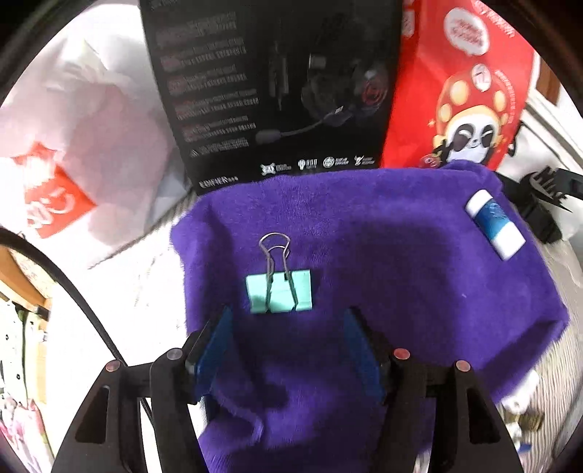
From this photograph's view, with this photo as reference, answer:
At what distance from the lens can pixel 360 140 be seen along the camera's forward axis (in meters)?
0.20

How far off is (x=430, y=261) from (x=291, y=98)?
0.589ft

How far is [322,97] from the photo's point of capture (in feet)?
0.52

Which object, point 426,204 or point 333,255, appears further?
point 426,204

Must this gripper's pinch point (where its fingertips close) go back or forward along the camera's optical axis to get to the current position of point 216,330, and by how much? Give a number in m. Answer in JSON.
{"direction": "back", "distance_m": 0.040}

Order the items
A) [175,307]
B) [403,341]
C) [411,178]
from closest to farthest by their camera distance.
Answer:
[403,341]
[175,307]
[411,178]

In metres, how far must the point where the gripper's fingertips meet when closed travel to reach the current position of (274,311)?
0.02

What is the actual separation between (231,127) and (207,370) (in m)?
0.18

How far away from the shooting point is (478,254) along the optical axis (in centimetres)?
15.9

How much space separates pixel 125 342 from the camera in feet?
0.46

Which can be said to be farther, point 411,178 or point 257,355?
point 411,178

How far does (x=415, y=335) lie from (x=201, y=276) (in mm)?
150

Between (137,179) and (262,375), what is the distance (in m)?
0.18

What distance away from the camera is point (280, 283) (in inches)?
5.57

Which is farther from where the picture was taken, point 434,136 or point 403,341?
point 434,136

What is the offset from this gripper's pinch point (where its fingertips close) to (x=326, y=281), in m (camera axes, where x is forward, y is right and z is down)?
(0.028, 0.029, -0.013)

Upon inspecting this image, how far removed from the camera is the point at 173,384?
0.06 metres

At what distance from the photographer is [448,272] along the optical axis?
153mm

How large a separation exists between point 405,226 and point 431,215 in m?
0.04

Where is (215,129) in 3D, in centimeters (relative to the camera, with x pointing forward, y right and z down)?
(16.7, -6.2, -10.7)

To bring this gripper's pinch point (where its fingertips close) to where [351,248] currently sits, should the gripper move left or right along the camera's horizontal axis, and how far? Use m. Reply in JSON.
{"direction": "right", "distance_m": 0.052}

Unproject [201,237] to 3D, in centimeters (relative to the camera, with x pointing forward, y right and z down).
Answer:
(14.8, -6.0, -1.0)

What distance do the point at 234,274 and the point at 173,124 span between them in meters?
0.14

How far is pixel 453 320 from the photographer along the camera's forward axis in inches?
5.15

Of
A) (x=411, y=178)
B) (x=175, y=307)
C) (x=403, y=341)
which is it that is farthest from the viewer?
(x=411, y=178)

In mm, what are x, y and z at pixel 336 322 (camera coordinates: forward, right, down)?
(141, 33, 47)

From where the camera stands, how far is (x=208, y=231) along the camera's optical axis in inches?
6.07
